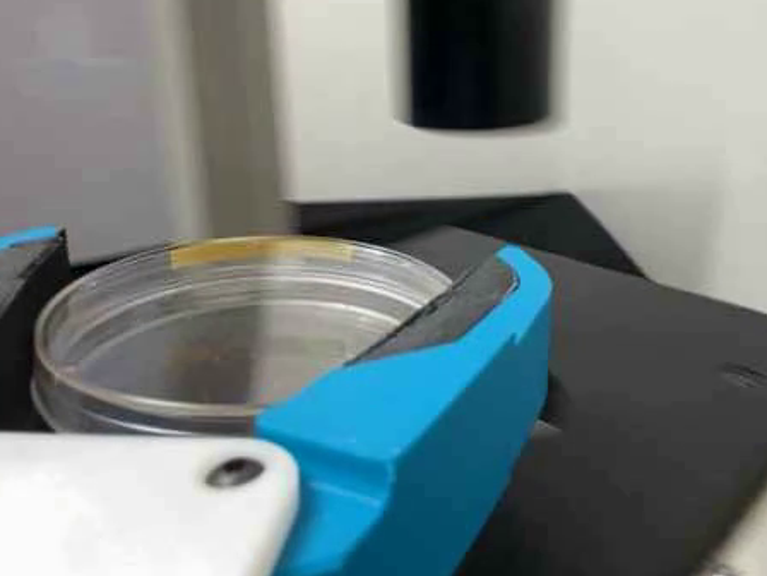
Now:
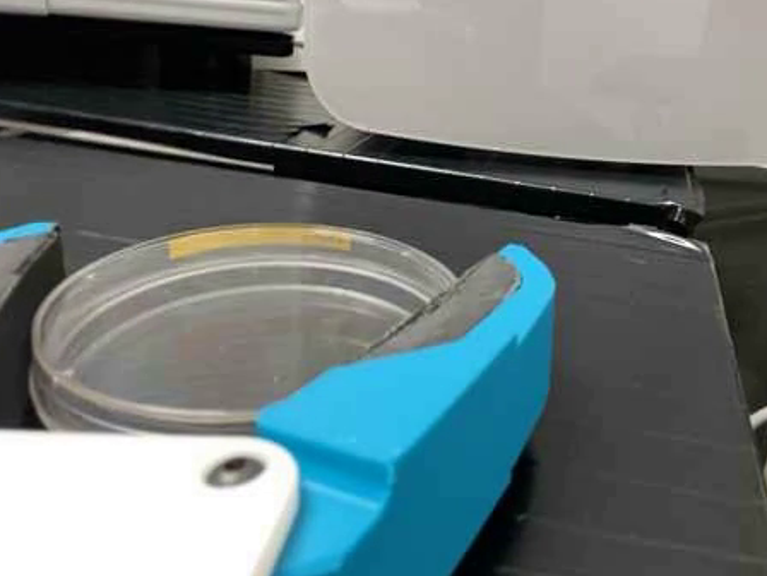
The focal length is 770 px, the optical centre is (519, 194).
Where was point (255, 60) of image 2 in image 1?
out of view
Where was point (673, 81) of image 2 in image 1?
[48, 157]
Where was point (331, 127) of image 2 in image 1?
out of view
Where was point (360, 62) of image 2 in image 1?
out of view
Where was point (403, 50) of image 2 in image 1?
out of view
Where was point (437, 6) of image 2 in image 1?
out of view
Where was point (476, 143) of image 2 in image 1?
out of view
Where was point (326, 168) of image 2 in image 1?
out of view
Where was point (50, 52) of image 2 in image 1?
out of view
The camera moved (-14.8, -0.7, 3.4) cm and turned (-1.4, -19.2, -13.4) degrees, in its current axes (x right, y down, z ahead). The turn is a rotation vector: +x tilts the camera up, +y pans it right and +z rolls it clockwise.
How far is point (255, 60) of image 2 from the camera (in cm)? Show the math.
In image 1: out of view, so can't triangulate
Depth ≈ 52.0 cm
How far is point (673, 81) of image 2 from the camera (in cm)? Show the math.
In image 1: (48, 157)
Lens distortion: small
With the camera's turn undone = (48, 157) rotated by (1.4, 19.2, 13.4) degrees = (369, 77)
Shift in x = 369 − 673 = -304 px
Pixels from centre = 369 − 519 = -150 px
Depth = (focal length × move right − pixels from centre × move ahead) / shift = (770 × (-14.8) − (-150) × 3.4) / (-304) = (-11396 − (-510)) / (-304) = -10886 / (-304) = 35.8 cm
